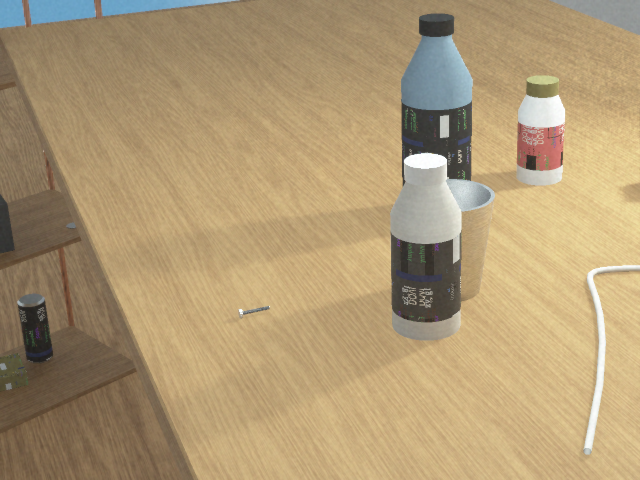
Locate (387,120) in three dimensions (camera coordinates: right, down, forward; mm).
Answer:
(76, -134, 1318)

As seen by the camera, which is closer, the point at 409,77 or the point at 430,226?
the point at 430,226

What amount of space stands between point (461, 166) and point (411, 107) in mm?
69

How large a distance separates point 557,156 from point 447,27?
19.8 centimetres

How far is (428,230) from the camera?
818 millimetres

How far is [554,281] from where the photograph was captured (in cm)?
93.3

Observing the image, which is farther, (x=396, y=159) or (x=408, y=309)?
(x=396, y=159)

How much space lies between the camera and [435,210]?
2.682 ft

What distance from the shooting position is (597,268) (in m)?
0.940

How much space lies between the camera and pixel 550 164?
3.651ft

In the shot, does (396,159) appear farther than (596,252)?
Yes

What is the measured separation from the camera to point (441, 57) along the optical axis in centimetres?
99.4

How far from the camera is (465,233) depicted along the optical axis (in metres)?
0.876

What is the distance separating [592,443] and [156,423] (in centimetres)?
151.6

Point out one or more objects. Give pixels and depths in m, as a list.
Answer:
- bottle (426,252): 0.825 m

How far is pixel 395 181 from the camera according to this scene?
1.146 m

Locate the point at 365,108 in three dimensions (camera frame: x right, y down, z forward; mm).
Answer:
(53, -152, 1362)

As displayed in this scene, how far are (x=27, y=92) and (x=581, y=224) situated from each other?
0.765 metres
